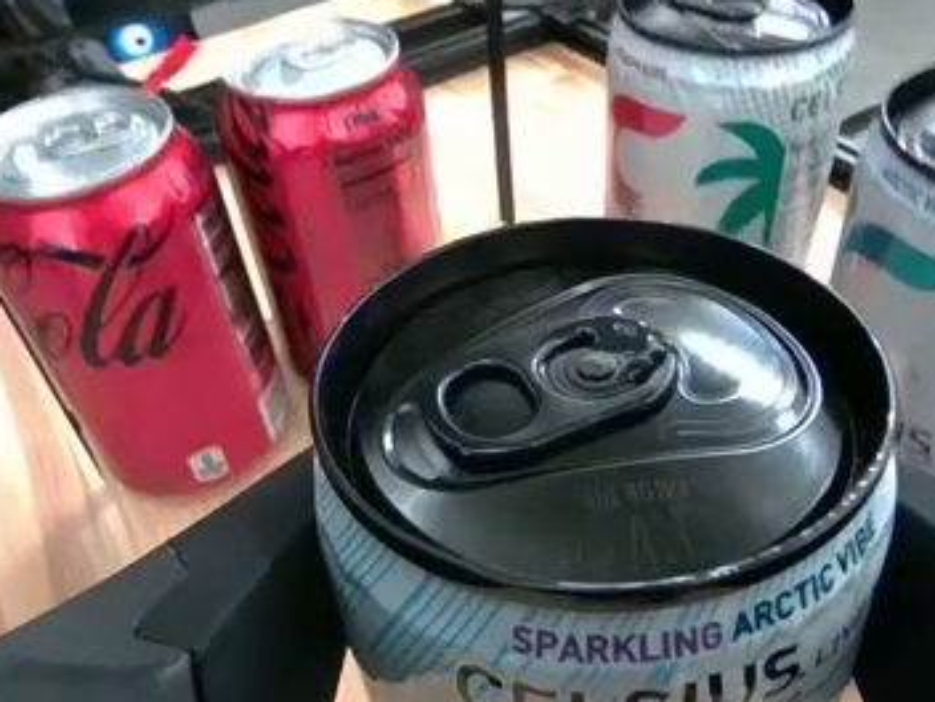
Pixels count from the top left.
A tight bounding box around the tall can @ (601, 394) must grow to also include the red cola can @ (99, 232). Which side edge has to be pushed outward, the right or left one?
left
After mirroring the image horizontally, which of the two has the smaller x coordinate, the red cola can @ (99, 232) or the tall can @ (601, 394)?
the tall can
